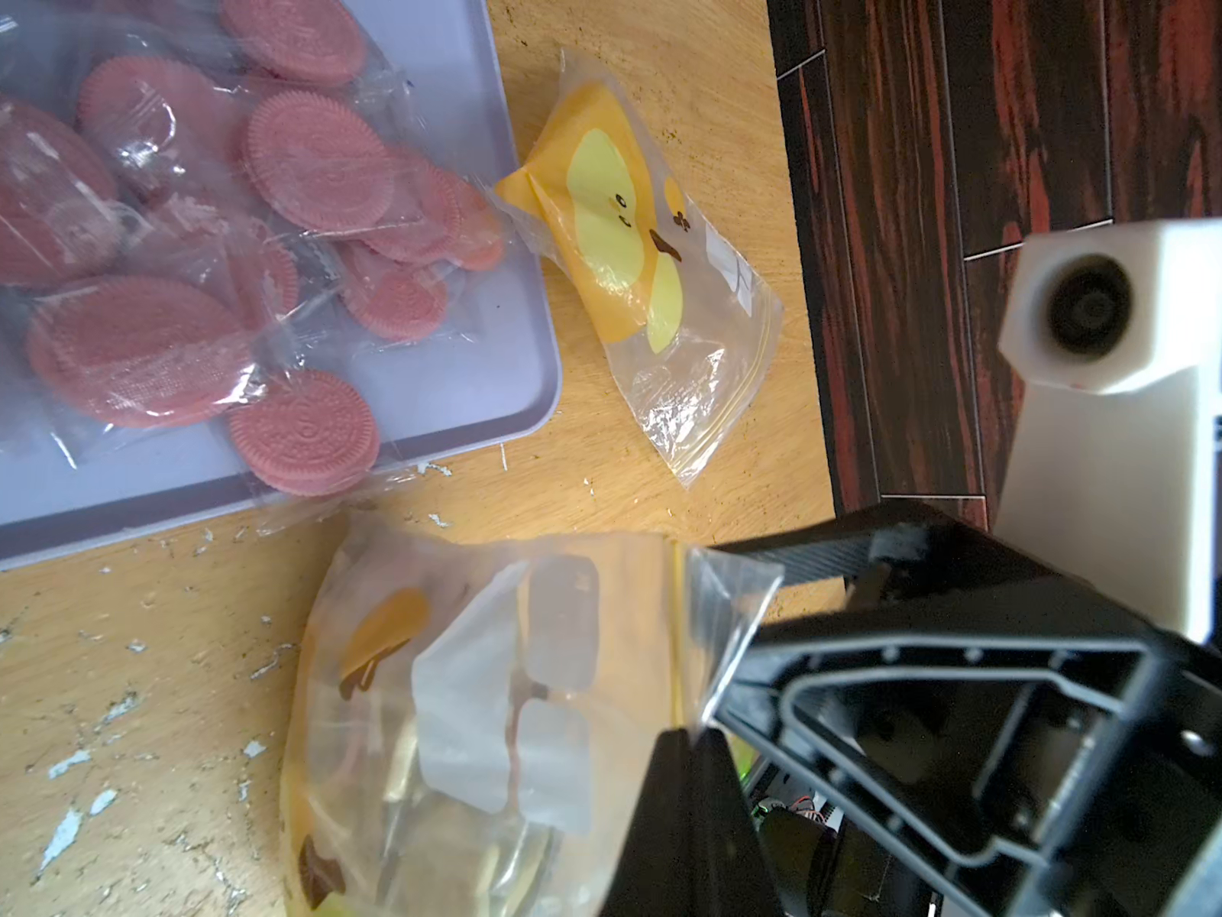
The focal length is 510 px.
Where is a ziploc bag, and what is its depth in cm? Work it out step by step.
Location: (680, 303)
Endpoints: (546, 126), (743, 411)
Span in pixels = √((743 - 546)² + (411 - 126)²) = 346 px
Actual span ≈ 19.7 cm
Depth = focal length × actual span / span in pixels = 510 × 19.7 / 346 = 29.0 cm
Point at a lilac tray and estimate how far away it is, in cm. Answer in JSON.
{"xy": [457, 396], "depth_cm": 25.0}
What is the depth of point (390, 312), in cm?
21.7
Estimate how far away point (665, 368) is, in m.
0.307
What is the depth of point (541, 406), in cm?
28.1
